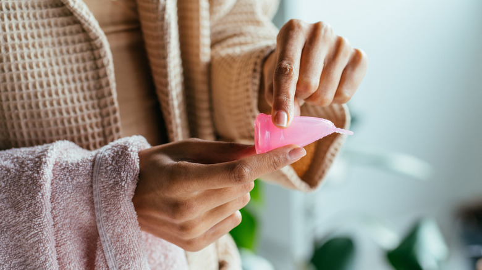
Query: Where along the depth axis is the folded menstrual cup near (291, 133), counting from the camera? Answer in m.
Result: I'd say 0.371 m.
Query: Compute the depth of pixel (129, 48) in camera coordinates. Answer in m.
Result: 0.501 m from the camera.
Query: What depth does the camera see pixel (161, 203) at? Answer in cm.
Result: Depth: 37.3 cm.
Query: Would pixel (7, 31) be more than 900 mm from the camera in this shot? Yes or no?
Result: No.
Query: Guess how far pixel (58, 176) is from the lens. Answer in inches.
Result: 14.8 in, roughly.
